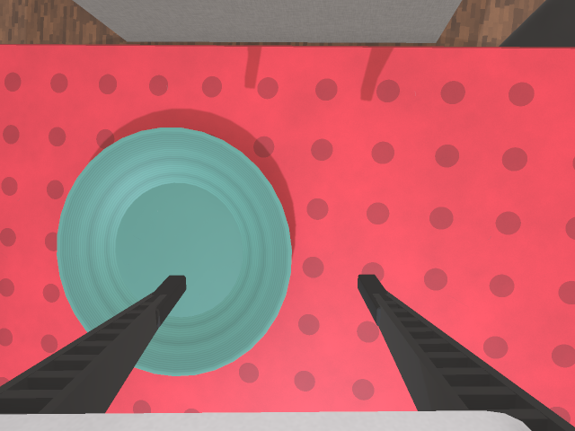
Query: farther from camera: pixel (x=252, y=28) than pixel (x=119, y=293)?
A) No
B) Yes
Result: B) Yes
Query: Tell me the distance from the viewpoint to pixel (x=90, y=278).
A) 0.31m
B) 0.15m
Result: A) 0.31m
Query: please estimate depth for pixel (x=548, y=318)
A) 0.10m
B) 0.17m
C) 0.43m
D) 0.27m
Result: D) 0.27m
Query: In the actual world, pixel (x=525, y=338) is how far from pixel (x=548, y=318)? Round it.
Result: 0.02m
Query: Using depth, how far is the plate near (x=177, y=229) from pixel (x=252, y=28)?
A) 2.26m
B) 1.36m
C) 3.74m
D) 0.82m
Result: D) 0.82m
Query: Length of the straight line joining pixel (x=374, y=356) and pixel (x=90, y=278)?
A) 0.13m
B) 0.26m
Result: B) 0.26m
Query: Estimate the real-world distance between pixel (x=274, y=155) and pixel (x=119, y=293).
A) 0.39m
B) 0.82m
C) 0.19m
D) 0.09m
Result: C) 0.19m
